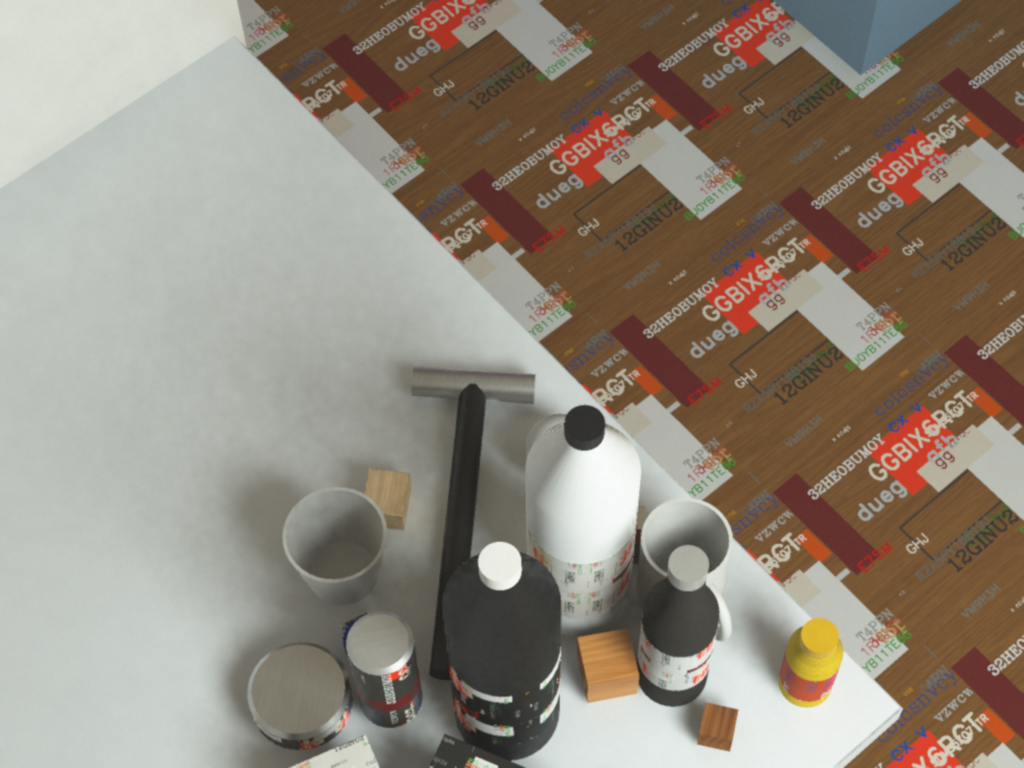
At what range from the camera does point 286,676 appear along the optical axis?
168.3cm

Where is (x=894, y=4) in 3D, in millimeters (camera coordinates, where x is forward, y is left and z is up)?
(2826, -531, 526)

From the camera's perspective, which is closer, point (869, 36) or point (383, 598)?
point (383, 598)

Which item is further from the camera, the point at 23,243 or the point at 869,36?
the point at 869,36

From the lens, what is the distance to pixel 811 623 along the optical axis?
162.2 cm

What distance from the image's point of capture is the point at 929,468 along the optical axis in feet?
8.622

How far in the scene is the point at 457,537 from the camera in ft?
5.746

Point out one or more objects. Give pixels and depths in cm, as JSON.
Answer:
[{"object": "bottle", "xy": [584, 516], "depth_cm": 152.6}]

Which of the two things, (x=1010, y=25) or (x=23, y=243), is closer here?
(x=23, y=243)

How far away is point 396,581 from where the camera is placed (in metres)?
1.760

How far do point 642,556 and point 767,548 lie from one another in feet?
3.075

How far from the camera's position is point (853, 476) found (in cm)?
262.4

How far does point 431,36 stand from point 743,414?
0.754 meters

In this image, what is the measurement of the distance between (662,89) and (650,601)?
146.6cm

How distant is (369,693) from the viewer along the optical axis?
1626 millimetres

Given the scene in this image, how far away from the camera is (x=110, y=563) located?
1.772m

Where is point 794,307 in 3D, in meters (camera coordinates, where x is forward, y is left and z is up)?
(2.746, -0.381, 0.103)

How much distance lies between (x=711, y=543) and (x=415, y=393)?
0.999 ft
